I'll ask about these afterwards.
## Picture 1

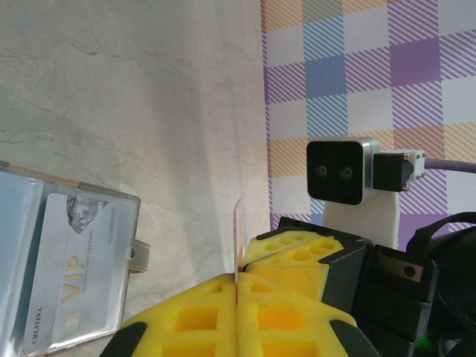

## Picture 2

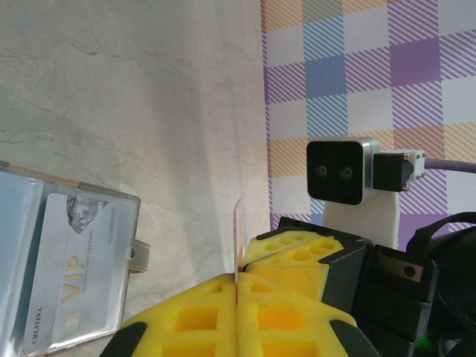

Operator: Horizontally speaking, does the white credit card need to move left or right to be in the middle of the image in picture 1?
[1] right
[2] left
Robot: 1
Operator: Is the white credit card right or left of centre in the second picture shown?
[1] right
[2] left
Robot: 2
